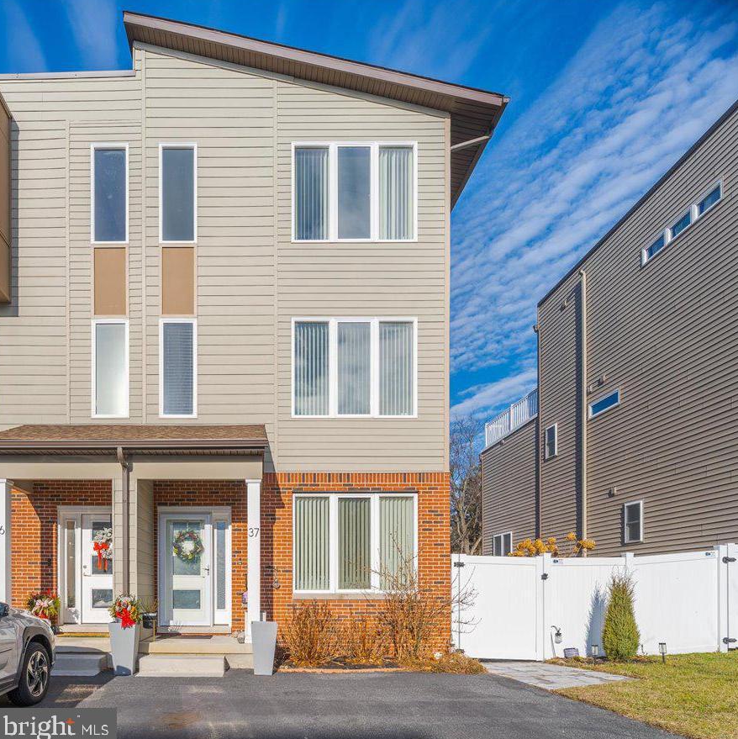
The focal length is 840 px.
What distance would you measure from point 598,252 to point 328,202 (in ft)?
34.6

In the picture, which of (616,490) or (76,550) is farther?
(616,490)

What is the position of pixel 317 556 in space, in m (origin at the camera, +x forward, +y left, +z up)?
(13.45, 0.83, -3.01)

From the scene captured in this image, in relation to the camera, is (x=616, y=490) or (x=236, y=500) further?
(x=616, y=490)

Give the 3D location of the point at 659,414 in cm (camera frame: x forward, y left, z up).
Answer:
(1860, -646, -99)

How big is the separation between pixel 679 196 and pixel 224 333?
1046 cm

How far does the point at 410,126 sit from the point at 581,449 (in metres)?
11.8

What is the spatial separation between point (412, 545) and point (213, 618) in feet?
11.5

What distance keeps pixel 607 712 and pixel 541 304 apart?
762 inches

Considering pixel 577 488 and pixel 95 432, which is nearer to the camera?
pixel 95 432

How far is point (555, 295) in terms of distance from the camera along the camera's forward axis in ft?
85.7

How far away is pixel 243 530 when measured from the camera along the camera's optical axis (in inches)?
545

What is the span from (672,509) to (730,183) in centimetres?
677

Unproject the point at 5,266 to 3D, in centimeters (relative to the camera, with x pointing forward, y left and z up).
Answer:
(1383, 600, 169)

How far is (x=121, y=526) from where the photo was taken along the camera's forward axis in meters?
12.6

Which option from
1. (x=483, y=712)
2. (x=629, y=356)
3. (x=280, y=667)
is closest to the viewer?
(x=483, y=712)

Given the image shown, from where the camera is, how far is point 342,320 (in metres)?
14.0

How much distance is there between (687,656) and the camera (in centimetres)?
1378

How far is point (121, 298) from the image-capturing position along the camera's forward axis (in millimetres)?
14015

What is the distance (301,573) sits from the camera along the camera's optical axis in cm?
1344

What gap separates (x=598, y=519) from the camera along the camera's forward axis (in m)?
21.5

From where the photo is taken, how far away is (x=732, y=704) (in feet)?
32.6

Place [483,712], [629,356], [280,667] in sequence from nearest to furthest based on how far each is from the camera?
[483,712], [280,667], [629,356]
